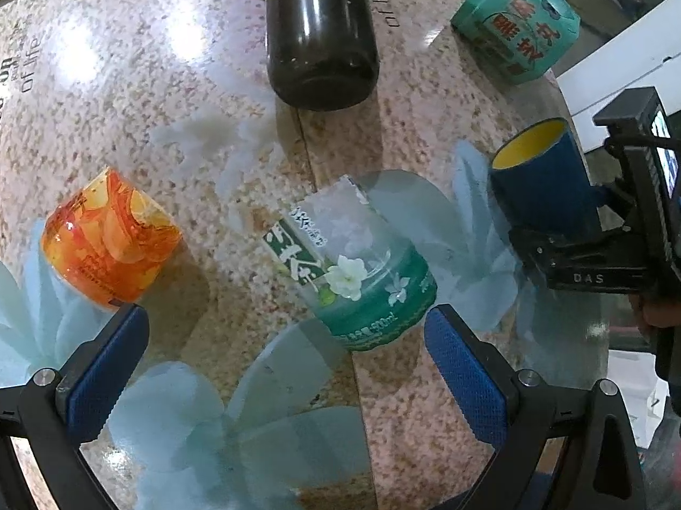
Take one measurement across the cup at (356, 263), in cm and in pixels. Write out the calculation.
Real size ≈ 5.6 cm
Edge pixels: (306, 301), (397, 233)
Size in the image = √((397 - 306)² + (301 - 233)²) = 114 px
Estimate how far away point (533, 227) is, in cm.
20.7
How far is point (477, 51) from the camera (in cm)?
25.6
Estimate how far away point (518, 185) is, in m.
0.19
